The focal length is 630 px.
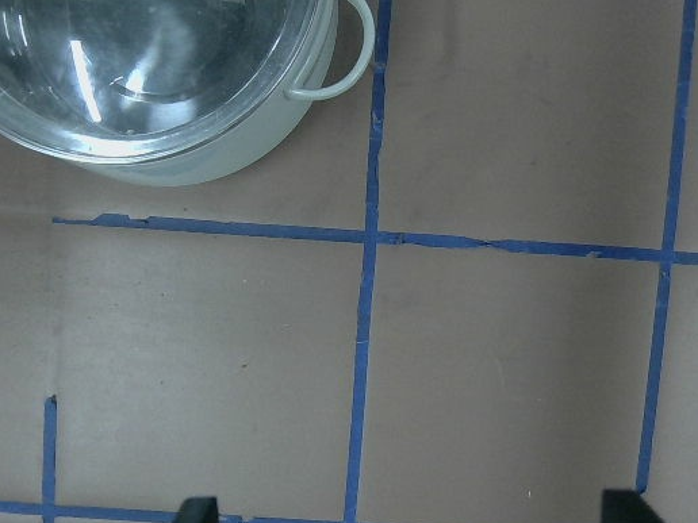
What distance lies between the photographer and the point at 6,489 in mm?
510

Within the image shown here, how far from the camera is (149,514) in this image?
511 millimetres

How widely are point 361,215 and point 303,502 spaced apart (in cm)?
23.8

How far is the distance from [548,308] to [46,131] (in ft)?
1.233

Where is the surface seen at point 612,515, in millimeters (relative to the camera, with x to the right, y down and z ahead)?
(58, 56, 136)

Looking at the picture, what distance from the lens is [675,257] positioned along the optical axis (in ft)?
1.635

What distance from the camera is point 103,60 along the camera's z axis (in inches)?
16.66

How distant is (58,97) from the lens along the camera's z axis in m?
0.412

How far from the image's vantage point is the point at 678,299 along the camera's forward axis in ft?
1.641

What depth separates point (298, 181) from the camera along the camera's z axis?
49.6cm

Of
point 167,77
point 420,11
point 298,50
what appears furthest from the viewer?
point 420,11

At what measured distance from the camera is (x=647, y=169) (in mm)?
495

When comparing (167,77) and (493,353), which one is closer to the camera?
(167,77)

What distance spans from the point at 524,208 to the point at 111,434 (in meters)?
0.377

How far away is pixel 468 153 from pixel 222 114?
0.212 m

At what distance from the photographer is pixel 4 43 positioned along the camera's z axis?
0.392 metres

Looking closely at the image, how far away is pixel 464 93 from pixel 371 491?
327mm

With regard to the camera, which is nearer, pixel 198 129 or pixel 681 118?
pixel 198 129

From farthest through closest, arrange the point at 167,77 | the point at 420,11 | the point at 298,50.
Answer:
the point at 420,11, the point at 167,77, the point at 298,50

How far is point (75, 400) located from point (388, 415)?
9.95 inches

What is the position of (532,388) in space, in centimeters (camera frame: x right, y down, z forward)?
(14.8, 10.3, 50.4)

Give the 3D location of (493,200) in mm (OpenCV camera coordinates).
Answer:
(114, -48, 496)

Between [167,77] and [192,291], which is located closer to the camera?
[167,77]
